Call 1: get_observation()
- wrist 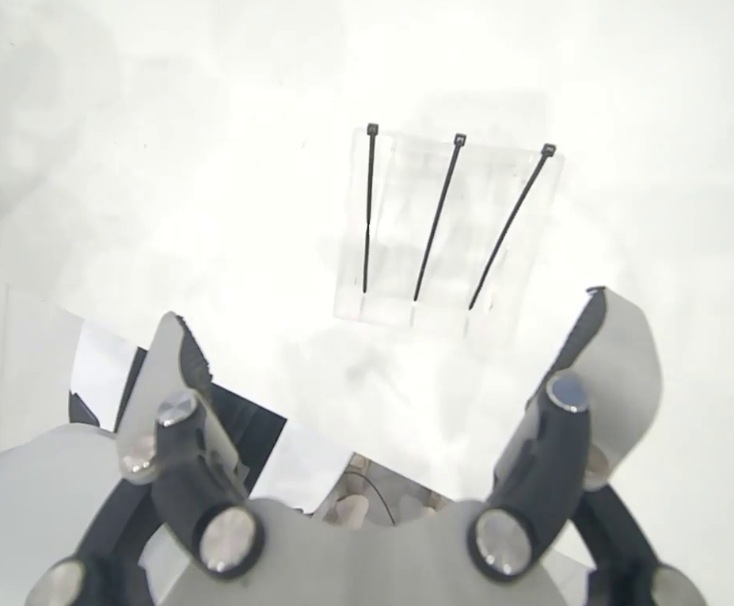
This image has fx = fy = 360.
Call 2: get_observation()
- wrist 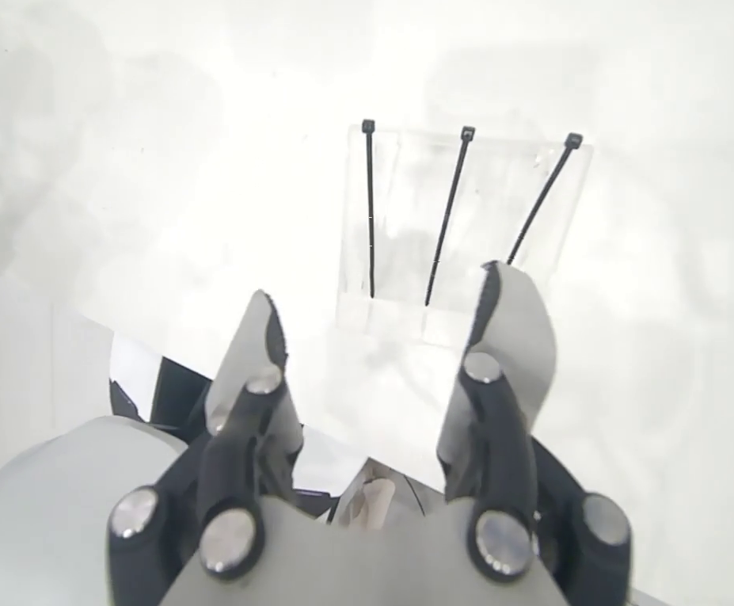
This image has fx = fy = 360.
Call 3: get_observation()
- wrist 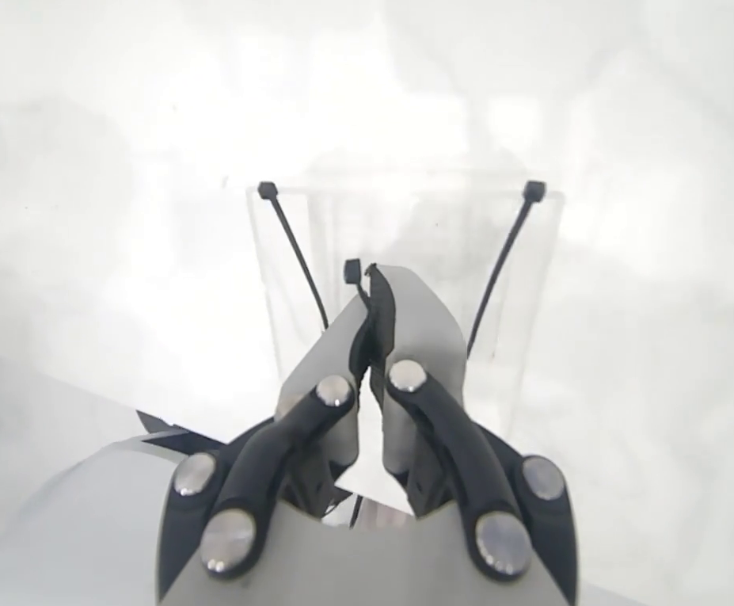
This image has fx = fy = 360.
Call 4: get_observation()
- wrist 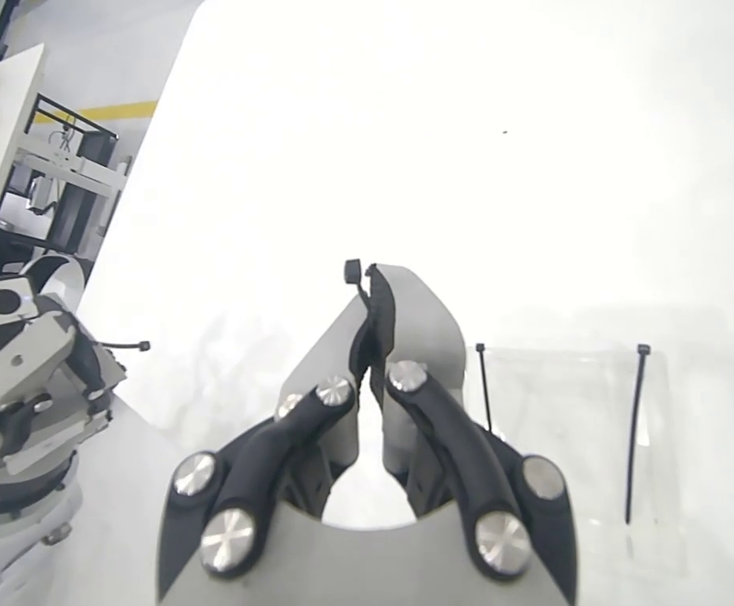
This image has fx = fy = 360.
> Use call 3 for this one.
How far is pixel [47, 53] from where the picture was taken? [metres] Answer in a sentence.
The camera sees pixel [47, 53] at a depth of 0.155m.
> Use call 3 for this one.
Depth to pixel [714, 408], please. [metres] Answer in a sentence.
The distance from the camera to pixel [714, 408] comes out to 0.146m.
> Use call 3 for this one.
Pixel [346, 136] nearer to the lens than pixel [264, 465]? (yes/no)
no
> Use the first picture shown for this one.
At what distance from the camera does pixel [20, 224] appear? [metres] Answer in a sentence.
The range from the camera to pixel [20, 224] is 0.261m.
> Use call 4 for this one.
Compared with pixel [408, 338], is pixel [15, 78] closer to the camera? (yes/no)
no
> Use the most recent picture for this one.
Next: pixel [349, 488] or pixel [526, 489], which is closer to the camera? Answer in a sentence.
Of pixel [349, 488] and pixel [526, 489], nearest the camera position is pixel [526, 489].
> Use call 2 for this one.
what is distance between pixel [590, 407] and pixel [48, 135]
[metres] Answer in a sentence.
From pixel [590, 407] to pixel [48, 135] it is 0.368m.
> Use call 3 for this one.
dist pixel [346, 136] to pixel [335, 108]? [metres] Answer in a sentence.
The real-world distance between pixel [346, 136] and pixel [335, 108] is approximately 0.011m.
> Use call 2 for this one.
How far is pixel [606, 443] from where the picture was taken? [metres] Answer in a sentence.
The distance between the lens and pixel [606, 443] is 0.204m.
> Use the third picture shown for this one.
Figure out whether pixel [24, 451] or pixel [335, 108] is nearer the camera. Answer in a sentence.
Between pixel [335, 108] and pixel [24, 451], the one closer to the camera is pixel [335, 108].
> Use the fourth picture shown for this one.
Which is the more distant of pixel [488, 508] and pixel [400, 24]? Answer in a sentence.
As for pixel [488, 508] and pixel [400, 24], the farther away is pixel [400, 24].
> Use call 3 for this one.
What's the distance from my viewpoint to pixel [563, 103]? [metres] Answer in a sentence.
From the lens, pixel [563, 103] is about 0.112m away.
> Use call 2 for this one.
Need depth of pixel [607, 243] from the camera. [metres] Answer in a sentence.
The z-distance from the camera to pixel [607, 243] is 0.167m.
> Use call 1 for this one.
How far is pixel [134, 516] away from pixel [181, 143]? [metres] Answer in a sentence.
Pixel [134, 516] and pixel [181, 143] are 0.212m apart.
